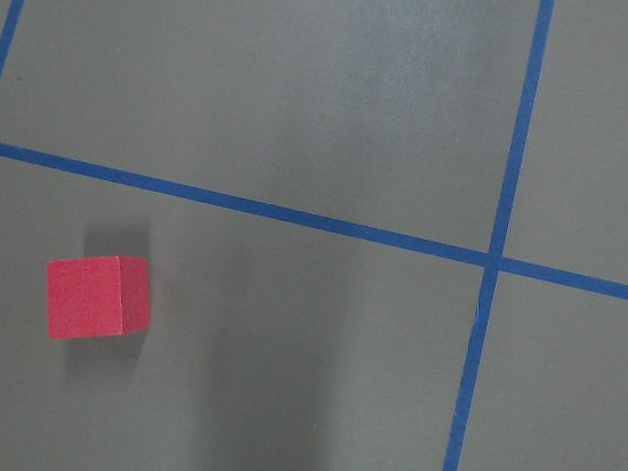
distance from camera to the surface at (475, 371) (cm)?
37.2 cm

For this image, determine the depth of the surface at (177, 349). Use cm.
38.6 cm

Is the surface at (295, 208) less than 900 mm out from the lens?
yes

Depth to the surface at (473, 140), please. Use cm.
38.4 cm

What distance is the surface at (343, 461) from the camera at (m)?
0.373 m

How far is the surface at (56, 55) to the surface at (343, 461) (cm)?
37.4 cm

